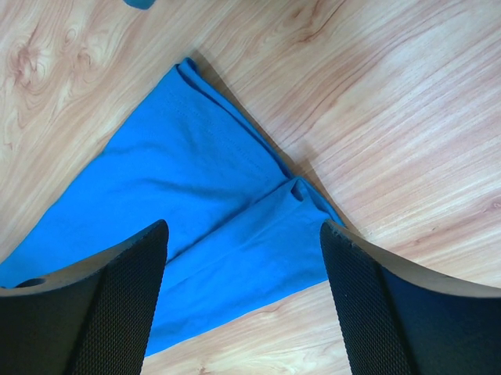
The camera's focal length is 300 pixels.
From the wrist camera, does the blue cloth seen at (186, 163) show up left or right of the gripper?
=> The blue cloth seen at (186, 163)? left.
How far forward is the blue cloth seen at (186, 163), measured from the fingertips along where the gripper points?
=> The blue cloth seen at (186, 163) is 3.4 inches ahead.
